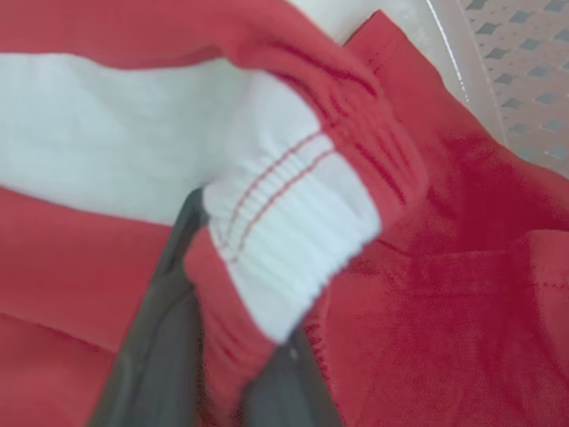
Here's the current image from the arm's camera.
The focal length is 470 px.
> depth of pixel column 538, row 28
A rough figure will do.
Around 19 cm
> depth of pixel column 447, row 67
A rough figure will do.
Around 23 cm
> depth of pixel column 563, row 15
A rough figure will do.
Around 18 cm
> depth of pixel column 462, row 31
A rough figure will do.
Around 22 cm
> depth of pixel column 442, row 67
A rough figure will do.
Around 23 cm
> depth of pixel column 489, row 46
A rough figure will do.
Around 21 cm
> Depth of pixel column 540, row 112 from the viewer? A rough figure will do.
Around 21 cm
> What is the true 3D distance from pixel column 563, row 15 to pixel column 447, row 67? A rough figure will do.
Around 5 cm
